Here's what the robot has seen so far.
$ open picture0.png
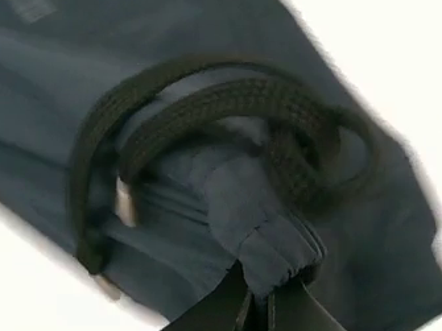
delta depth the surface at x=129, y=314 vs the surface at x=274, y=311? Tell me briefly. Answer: Close to 0.309 m.
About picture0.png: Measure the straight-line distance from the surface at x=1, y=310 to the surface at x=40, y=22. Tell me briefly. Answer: Best guess: 0.233 m.
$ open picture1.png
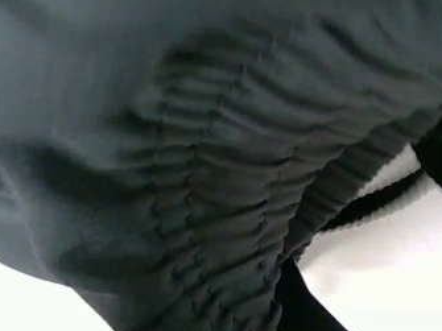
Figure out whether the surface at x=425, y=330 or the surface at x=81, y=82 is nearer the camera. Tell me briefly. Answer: Looks like the surface at x=81, y=82.
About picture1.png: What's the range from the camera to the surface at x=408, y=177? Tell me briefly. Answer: Roughly 0.128 m.
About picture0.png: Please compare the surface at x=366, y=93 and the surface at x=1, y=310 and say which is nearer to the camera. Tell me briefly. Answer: The surface at x=366, y=93, it seems.
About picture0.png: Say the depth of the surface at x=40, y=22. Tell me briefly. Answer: About 0.386 m.
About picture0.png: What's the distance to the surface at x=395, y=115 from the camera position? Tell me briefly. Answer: That's 0.333 m.
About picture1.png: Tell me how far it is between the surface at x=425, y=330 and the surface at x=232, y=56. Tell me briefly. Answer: Straight line: 0.130 m.
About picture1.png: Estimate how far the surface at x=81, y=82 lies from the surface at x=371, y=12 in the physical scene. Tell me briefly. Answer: Somewhere around 0.043 m.
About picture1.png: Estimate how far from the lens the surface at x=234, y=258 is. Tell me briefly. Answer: Close to 0.088 m.
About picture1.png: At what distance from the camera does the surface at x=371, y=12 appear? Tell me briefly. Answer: The depth is 0.075 m.
